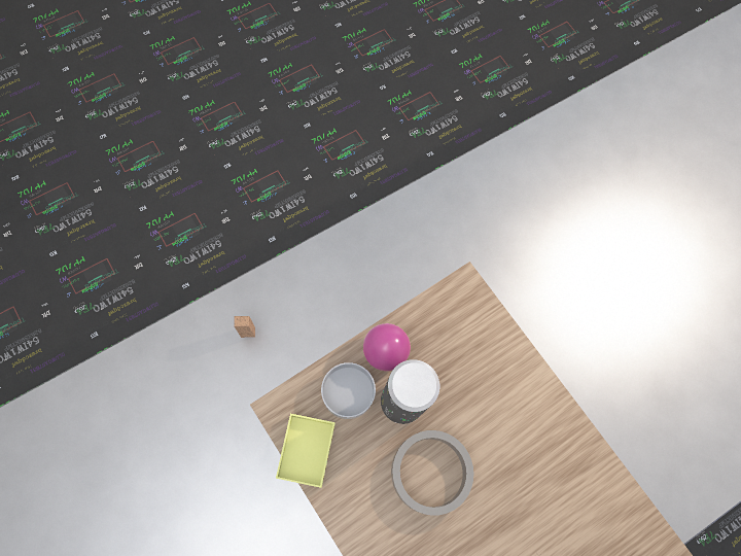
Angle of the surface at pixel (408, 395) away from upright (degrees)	90
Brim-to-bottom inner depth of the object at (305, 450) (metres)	0.016
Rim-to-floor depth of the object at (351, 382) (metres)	0.021
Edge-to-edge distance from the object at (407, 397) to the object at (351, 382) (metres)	0.008
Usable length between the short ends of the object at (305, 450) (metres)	0.070
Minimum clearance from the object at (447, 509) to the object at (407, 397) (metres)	0.015
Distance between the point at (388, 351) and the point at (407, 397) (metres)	0.102
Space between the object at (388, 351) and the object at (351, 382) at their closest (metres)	0.008
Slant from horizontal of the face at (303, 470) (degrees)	0
